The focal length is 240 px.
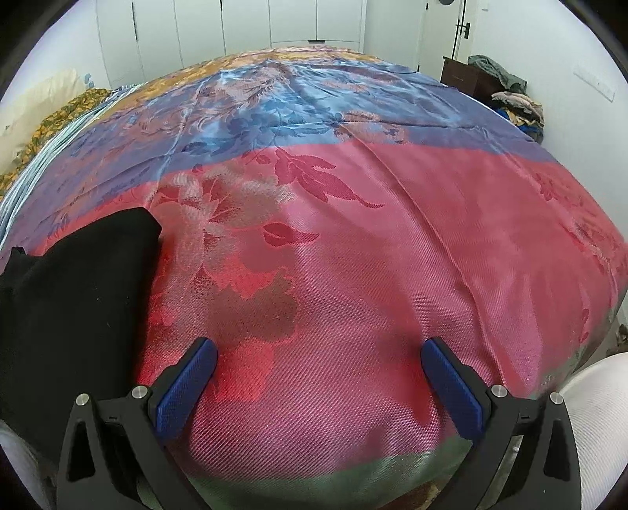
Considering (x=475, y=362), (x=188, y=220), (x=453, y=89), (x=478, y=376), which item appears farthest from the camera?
(x=453, y=89)

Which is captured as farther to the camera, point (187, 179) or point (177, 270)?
point (187, 179)

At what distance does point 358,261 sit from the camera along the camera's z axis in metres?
0.13

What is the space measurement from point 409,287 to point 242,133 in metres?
0.24

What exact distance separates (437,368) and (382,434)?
0.04 meters

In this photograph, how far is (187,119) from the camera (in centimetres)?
29.5

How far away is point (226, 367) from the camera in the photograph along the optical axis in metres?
0.10

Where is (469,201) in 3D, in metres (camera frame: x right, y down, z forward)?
(0.125, -0.056, 0.166)

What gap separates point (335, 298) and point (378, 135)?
0.20 m

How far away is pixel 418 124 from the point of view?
0.819ft

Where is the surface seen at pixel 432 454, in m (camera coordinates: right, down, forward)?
(0.050, 0.081, 0.073)

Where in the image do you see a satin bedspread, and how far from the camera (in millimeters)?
(392, 243), 139 millimeters

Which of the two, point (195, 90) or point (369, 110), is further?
point (195, 90)

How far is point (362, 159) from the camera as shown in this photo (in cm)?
19.6

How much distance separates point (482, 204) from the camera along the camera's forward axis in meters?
0.16

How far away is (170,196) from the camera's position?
0.581ft

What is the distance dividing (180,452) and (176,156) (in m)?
0.28

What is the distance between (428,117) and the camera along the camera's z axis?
0.27 meters
